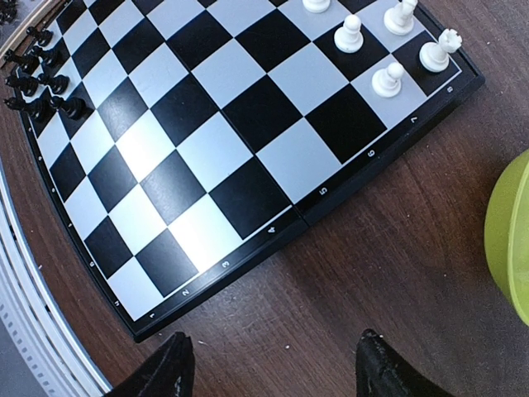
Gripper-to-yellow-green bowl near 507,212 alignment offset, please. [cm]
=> 11.1 right, 4.0 up
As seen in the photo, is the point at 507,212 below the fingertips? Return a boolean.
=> False
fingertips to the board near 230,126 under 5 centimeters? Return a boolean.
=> False
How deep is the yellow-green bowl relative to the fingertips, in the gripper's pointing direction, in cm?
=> 2.5
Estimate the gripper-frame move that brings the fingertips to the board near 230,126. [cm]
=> 2.2 left, 6.3 up, 8.5 forward
